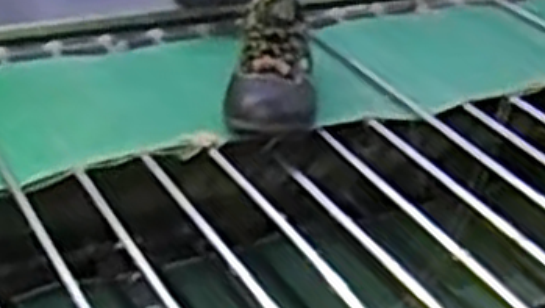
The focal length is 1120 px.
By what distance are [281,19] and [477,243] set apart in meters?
0.52

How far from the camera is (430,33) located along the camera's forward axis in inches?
64.29

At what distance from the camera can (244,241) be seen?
1575 millimetres

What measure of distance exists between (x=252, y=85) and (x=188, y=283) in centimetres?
42.2

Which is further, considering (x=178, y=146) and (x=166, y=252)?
(x=166, y=252)

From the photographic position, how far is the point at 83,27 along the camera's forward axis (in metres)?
1.40

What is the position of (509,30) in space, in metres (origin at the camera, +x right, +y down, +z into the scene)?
(0.362, -0.188, 1.698)

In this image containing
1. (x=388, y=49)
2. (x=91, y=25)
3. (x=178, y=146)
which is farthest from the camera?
(x=388, y=49)

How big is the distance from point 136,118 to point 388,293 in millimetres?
407

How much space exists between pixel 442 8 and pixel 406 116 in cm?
38.7

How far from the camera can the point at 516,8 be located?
1.72 m

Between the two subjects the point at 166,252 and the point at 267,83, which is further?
the point at 166,252

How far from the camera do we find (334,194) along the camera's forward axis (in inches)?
70.23

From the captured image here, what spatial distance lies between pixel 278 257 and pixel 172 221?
16.8 centimetres

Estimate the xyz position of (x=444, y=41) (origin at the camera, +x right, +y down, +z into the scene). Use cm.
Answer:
(25.2, -16.5, 163.4)

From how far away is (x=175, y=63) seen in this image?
139.3 centimetres

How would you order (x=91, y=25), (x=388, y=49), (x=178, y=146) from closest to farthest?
(x=178, y=146) → (x=91, y=25) → (x=388, y=49)

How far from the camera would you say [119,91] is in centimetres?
131.2

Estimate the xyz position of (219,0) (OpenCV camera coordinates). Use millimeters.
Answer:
(-73, -209, 1521)

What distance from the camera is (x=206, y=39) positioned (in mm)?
1444

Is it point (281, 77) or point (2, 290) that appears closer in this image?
point (281, 77)

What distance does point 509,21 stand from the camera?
170.8 centimetres

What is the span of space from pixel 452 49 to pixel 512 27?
13.3 centimetres
